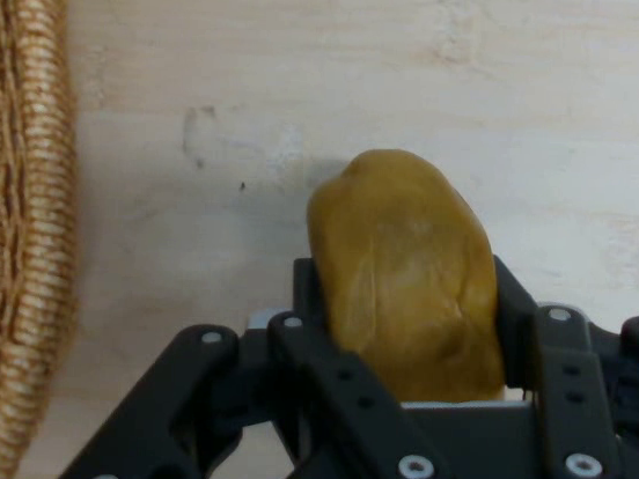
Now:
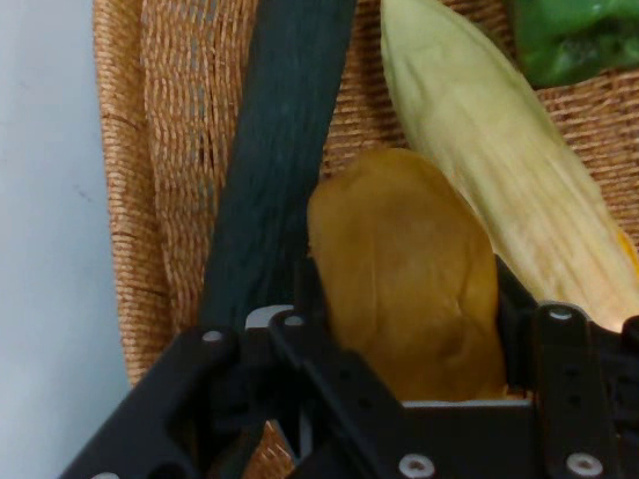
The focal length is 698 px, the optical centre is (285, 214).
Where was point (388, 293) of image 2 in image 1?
moved
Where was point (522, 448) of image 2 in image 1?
on the gripper
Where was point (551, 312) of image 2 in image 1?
on the gripper
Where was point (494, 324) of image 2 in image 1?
moved
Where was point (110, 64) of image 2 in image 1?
out of view
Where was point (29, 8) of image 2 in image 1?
out of view
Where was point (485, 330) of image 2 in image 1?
moved
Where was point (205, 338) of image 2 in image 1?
on the gripper
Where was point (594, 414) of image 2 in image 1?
on the gripper
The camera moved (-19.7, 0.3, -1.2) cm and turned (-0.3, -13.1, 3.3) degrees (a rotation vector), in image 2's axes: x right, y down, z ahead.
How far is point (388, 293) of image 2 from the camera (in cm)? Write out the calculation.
In image 1: it moved, so can't triangulate
Depth by eye ≈ 15.8 cm
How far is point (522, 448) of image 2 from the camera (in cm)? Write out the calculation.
In image 1: it moves with the camera, so can't triangulate
Depth by eye ≈ 10.6 cm
